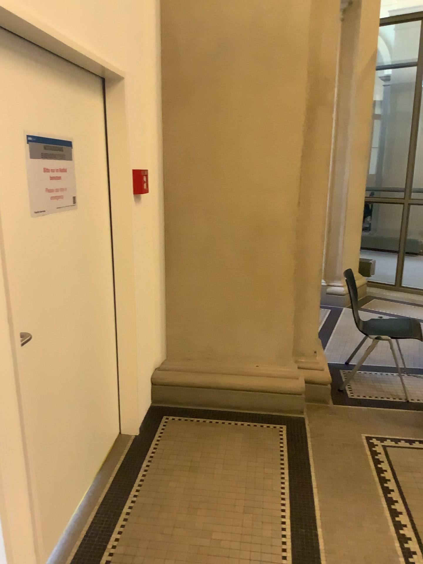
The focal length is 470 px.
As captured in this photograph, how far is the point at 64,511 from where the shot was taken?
205 centimetres

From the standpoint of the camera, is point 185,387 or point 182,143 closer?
point 182,143

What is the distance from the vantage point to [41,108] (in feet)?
5.69

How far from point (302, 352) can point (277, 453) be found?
0.77m

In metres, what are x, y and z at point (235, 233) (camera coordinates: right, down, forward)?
(0.16, -0.27, 2.94)

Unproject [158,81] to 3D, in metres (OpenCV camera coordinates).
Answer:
(-0.31, -1.17, 2.82)

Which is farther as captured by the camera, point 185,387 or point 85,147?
point 185,387

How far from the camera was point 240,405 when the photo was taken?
3.08 m

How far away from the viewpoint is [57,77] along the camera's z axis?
6.05 feet

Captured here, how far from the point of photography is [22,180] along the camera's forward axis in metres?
1.56

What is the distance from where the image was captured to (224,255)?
2.98 m

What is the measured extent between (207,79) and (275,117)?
18.0 inches

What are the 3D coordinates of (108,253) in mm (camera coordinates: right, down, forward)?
(-552, -121, 2516)

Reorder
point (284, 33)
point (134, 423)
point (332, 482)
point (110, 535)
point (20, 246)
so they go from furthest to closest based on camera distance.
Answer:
point (134, 423) > point (284, 33) > point (332, 482) > point (110, 535) > point (20, 246)

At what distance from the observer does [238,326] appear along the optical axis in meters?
3.07

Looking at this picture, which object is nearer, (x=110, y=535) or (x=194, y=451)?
(x=110, y=535)

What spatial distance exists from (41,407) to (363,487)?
63.9 inches

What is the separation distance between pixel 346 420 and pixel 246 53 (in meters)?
2.30

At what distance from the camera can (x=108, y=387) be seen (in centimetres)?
264

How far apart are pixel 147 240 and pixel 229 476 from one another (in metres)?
1.48

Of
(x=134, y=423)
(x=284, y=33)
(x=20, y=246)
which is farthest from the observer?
(x=134, y=423)

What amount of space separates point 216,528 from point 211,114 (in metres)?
2.20

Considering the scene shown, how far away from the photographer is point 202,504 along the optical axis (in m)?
2.22
